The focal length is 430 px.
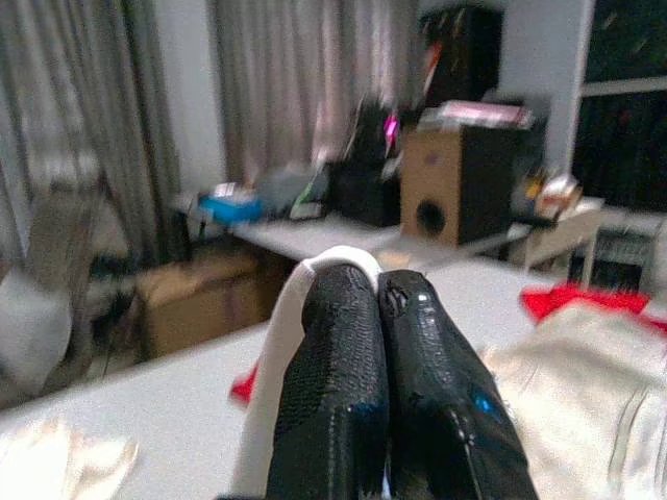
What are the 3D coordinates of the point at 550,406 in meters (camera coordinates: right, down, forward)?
(0.256, 0.187, 0.501)

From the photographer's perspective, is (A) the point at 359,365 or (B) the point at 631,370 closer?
(A) the point at 359,365

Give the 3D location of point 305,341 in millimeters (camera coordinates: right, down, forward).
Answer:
(-5, 15, 70)

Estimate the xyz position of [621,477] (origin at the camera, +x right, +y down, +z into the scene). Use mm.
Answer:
(286, 228, 421)

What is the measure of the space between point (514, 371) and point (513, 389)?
3.7cm

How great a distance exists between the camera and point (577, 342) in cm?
54.4

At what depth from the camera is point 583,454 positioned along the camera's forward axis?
0.44 meters

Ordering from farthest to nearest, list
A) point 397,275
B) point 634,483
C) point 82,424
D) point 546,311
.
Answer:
point 546,311, point 82,424, point 634,483, point 397,275

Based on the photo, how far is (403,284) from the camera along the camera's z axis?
0.08m

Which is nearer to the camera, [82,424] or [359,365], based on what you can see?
[359,365]

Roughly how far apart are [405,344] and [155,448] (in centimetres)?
54.8

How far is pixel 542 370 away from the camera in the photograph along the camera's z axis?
0.55m

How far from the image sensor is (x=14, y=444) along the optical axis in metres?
0.48

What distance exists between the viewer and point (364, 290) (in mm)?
80

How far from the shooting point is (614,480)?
16.39 inches

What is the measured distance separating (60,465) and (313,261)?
0.53 m

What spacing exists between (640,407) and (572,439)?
92 mm

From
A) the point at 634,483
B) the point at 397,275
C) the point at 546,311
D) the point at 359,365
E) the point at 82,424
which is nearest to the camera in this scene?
the point at 359,365

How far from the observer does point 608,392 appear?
0.51 meters

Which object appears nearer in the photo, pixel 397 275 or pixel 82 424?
pixel 397 275

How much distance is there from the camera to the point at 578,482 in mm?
387

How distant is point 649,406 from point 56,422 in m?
0.70

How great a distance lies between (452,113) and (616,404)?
87.8 cm
